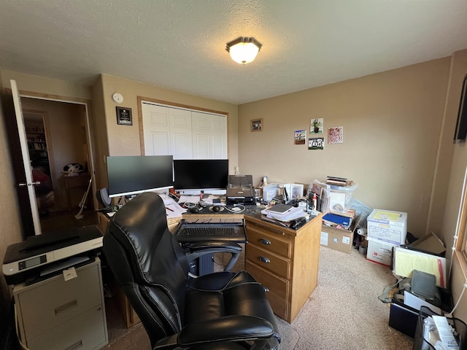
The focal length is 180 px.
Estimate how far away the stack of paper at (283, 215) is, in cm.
152.7
